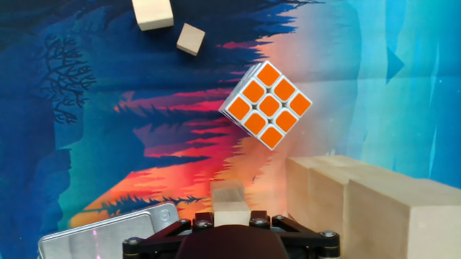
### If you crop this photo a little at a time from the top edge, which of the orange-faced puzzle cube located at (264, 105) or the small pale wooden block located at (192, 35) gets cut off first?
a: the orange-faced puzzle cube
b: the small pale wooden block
b

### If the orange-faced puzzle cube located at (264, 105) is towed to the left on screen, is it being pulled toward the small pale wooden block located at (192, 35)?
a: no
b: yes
b

